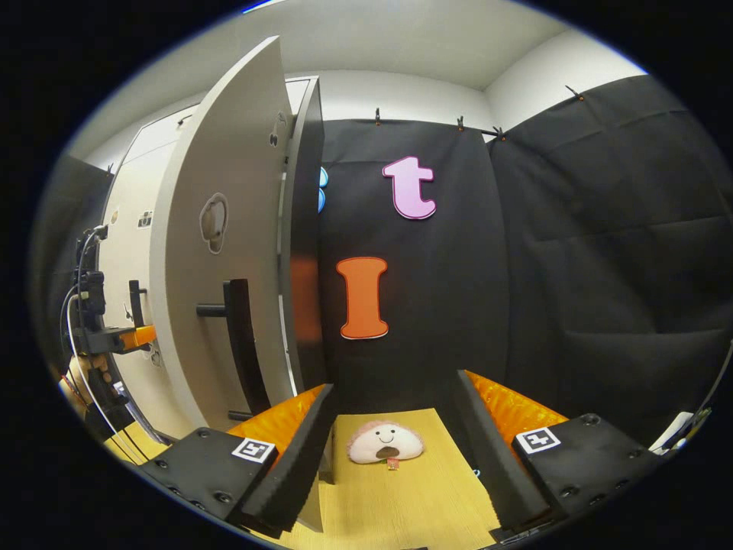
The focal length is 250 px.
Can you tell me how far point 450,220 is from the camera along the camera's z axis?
515 mm

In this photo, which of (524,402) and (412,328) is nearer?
(524,402)

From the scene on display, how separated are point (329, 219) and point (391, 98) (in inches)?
30.34

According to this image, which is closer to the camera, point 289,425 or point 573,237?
point 289,425

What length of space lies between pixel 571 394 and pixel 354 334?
0.526m

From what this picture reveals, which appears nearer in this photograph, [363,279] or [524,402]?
[524,402]

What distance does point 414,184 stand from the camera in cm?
50.1

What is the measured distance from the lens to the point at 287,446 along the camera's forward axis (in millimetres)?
70

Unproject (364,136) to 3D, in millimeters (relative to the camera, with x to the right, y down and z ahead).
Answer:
(-13, -370, 491)

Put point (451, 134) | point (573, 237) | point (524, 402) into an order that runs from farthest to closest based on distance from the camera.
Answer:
point (451, 134)
point (573, 237)
point (524, 402)

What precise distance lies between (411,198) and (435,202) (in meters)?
0.062

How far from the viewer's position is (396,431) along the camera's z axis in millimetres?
303

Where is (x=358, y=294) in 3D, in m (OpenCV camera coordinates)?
(-0.016, 0.043, 0.474)

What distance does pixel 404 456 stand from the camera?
31.8 centimetres

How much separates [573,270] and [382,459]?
57.2 cm

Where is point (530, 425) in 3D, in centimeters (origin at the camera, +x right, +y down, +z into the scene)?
(6.4, 6.9, 6.4)

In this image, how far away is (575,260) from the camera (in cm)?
36.8

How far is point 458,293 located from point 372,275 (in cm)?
19.7

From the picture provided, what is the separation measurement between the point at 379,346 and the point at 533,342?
0.377 meters

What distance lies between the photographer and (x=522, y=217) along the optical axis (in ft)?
1.636

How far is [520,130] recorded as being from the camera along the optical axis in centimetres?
44.5

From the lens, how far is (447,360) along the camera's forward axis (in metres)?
0.493

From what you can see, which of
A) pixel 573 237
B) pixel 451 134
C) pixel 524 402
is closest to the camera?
pixel 524 402
